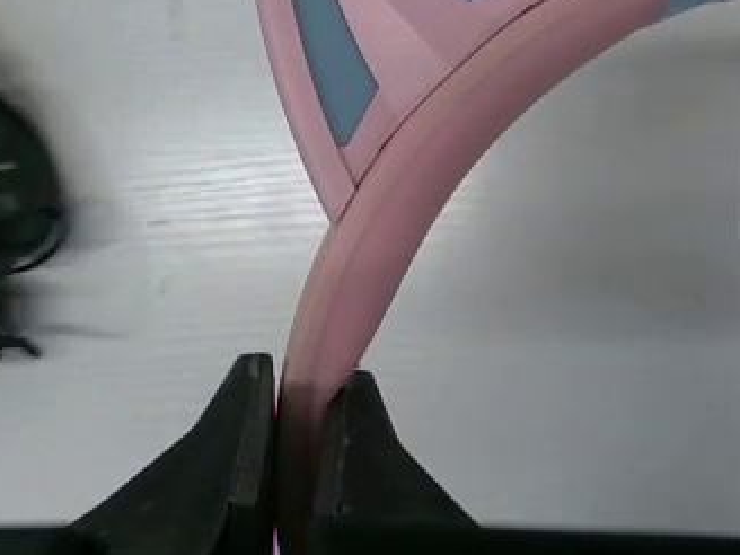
(1) Which one is closer to the lens, point column 228, row 350 or point column 364, row 337, in this image? Return JSON.
Solution: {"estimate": "point column 364, row 337"}
(2) Roughly how far is point column 641, row 204 from point column 506, row 156 in the actual scene? Answer in inches. Return JSON.
Solution: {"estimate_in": 1.9}
(3) Where along the depth axis is point column 619, row 355, counting from the camera? Answer in inches. Return JSON.
Solution: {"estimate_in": 12.4}
